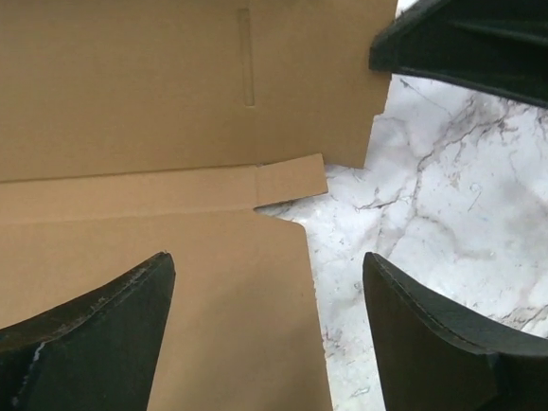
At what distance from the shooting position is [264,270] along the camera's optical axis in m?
0.222

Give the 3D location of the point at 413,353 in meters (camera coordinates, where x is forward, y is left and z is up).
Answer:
(0.094, -0.033, -0.035)

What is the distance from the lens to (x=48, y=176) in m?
0.239

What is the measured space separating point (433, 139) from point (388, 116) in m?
0.033

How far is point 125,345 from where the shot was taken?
106mm

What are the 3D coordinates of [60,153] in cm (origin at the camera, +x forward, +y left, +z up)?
(22.6, 11.6, 2.8)

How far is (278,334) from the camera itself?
20.6 centimetres

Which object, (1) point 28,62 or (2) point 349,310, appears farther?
(2) point 349,310

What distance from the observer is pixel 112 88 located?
198mm

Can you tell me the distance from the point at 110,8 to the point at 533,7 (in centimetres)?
16.2

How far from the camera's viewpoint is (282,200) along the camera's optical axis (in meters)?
0.239

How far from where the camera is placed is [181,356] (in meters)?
0.199

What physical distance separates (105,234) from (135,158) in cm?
4.6

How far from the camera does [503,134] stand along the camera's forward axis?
0.273 metres

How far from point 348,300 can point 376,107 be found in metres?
0.109

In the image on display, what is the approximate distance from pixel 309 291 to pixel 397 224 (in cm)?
7.3

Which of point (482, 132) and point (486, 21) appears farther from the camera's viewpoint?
point (482, 132)

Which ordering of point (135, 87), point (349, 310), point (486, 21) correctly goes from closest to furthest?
point (486, 21) → point (135, 87) → point (349, 310)

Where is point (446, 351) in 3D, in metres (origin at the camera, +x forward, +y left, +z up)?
(0.075, -0.032, -0.027)

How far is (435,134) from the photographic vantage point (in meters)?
0.269

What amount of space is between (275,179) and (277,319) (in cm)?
8.2

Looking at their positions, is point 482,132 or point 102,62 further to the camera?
point 482,132

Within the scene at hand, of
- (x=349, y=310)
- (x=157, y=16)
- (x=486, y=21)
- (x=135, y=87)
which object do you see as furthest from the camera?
(x=349, y=310)
